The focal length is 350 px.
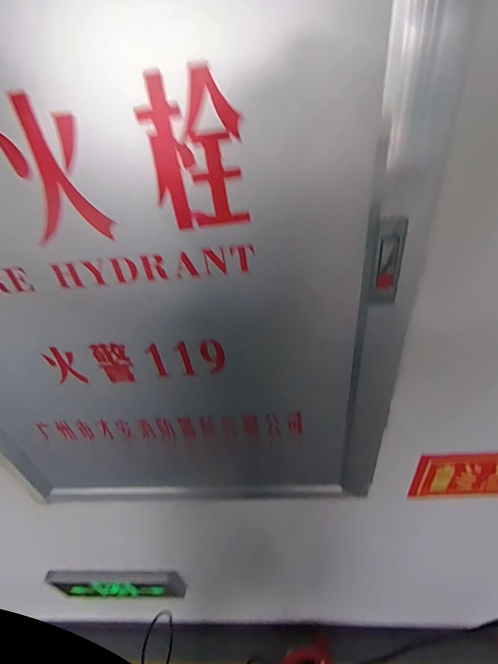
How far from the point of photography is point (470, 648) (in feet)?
3.91

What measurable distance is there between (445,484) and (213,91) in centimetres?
65.3

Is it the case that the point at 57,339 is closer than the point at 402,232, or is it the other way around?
the point at 402,232

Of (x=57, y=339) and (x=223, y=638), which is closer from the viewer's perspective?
(x=57, y=339)

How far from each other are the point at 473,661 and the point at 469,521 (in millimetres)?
526

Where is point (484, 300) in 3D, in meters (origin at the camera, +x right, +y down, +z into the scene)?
(0.263, -0.035, 0.395)

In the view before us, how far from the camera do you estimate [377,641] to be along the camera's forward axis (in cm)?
128.4

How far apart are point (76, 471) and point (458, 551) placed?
3.780 ft

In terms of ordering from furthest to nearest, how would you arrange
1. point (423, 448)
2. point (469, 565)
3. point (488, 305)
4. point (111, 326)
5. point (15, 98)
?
1. point (469, 565)
2. point (111, 326)
3. point (423, 448)
4. point (488, 305)
5. point (15, 98)

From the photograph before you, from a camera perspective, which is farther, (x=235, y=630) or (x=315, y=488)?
(x=235, y=630)

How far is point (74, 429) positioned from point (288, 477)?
35.9cm

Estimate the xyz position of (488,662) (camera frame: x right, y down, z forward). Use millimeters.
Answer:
(793, 1097, 1172)

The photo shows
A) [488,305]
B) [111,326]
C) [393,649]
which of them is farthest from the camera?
[393,649]

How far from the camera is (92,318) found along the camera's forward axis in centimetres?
60.6

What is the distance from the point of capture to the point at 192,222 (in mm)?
322

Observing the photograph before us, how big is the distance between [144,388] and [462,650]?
1.44 meters

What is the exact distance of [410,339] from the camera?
1.338 feet

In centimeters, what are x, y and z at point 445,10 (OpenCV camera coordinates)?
(12.9, -21.1, 23.2)

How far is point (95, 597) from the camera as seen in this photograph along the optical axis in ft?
3.34

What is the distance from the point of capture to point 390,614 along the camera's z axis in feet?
3.73

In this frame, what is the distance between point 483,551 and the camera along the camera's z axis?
3.500ft

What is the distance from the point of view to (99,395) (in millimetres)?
651

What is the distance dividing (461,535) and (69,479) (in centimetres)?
115.1
